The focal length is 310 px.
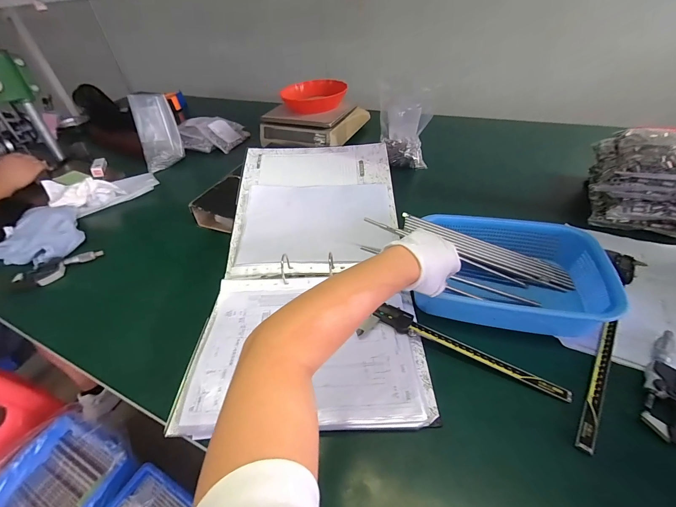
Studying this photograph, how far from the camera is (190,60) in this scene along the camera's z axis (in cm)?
210.0

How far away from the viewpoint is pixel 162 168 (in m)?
0.979

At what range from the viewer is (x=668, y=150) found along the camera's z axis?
531mm

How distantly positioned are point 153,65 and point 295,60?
3.370 ft

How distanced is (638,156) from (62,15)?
271.5 cm

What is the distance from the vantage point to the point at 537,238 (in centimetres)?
54.9

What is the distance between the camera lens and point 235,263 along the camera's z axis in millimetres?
592

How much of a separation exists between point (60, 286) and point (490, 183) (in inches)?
50.91

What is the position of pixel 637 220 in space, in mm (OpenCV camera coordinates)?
(565, -63, 585)

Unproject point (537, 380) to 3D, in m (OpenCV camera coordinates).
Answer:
(0.257, 0.164, 0.399)

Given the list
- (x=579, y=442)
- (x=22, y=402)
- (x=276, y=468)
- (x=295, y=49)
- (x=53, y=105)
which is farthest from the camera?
(x=295, y=49)

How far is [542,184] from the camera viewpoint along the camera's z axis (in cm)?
94.5

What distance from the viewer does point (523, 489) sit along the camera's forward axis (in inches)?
14.49

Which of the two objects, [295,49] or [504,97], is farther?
[295,49]

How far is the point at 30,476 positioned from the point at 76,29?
7.488 ft

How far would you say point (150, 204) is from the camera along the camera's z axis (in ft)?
2.855

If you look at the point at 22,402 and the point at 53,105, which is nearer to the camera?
the point at 22,402

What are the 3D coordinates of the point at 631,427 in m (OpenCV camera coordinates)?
(0.333, 0.197, 0.351)

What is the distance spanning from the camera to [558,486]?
34.5 centimetres

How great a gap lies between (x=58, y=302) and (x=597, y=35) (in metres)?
1.299

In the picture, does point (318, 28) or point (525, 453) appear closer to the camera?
point (525, 453)

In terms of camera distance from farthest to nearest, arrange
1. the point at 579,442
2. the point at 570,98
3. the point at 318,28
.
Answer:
1. the point at 318,28
2. the point at 570,98
3. the point at 579,442

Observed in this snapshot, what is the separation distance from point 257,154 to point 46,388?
1.262 m
